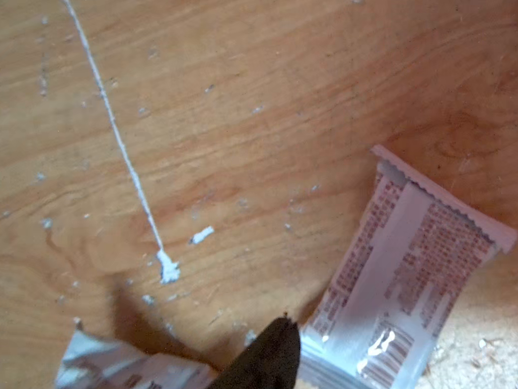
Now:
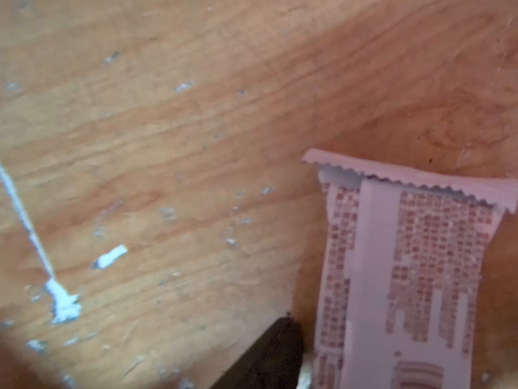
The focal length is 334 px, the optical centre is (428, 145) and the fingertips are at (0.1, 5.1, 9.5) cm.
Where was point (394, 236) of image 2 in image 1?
[415, 231]
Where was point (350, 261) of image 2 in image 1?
[378, 236]
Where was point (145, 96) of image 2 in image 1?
[230, 116]
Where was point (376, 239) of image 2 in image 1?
[401, 228]
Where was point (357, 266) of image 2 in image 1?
[381, 241]
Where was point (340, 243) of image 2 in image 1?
[376, 220]
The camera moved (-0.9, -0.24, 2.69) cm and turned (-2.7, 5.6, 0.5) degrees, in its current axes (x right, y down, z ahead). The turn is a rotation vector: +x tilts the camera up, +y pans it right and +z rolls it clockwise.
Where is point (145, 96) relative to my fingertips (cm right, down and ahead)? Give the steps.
In image 1: (230, 116)
Lens distortion: small
With the camera's turn undone = (230, 116) rotated by (2.7, -5.6, -0.5) degrees = (181, 100)
Shift in x = 181 - 145 = 36 px
Pixels from centre = 181 - 428 = -247 px
Depth = (focal length * move right - pixels from centre * move ahead) / shift = (334 * (-0.9) - (-247) * 2.69) / 36 = (-300.6 - (-664.43)) / 36 = 363.83 / 36 = 10.1 cm
Right of the camera = (x - centre x) * depth / focal length = (145 - 428) * 10.1 / 334 = -8.6 cm
Down from the camera = (y - centre y) * depth / focal length = (96 - 145) * 10.1 / 334 = -1.5 cm
From the fingertips = (right, down, depth) - fingertips = (-8.6, -1.5, 10.1) - (0.1, 5.1, 9.5) = (-8.7, -6.6, 0.6) cm
If I closed now, would that point be between the fingertips? no
